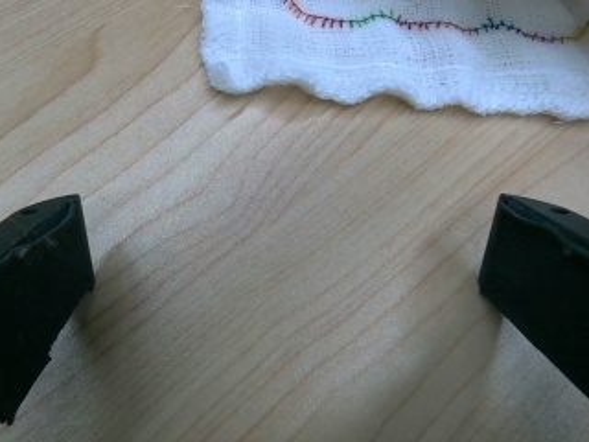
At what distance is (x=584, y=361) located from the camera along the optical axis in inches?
2.71

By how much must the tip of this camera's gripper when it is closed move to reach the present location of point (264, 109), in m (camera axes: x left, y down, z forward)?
(0.008, -0.034, 0.001)

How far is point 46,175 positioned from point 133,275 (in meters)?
0.037

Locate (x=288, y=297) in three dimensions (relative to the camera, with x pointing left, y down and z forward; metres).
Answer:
(0.002, 0.018, 0.094)

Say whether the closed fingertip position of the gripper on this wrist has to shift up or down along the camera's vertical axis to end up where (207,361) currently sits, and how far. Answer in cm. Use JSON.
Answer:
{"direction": "down", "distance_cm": 2.9}

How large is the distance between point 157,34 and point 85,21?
2.4cm

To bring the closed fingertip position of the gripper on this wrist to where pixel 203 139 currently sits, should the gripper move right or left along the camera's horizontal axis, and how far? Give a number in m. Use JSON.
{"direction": "left", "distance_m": 0.025}

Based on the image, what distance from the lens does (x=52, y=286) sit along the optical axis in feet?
0.218

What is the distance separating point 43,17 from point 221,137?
0.074 meters

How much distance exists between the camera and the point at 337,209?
104mm

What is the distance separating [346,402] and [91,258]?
0.065 meters

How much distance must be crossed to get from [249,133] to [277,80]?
1.9 cm

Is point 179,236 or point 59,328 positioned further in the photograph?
point 179,236

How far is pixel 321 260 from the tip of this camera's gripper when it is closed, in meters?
0.017

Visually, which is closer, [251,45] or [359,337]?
[359,337]

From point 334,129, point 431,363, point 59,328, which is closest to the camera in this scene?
point 59,328

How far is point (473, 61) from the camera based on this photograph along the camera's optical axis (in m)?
0.122

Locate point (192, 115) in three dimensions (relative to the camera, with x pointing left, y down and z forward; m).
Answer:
(0.029, -0.030, 0.111)

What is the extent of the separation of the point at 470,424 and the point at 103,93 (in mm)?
124

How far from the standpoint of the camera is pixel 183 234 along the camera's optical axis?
0.318ft

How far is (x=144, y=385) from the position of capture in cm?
8.3

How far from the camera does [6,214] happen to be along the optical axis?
0.094m

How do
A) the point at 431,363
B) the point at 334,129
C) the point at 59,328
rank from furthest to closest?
the point at 334,129 → the point at 431,363 → the point at 59,328

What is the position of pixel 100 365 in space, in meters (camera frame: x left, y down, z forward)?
(0.043, 0.032, 0.084)

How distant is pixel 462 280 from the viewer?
10.0cm

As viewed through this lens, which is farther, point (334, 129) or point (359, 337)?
point (334, 129)

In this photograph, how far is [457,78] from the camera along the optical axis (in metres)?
0.119
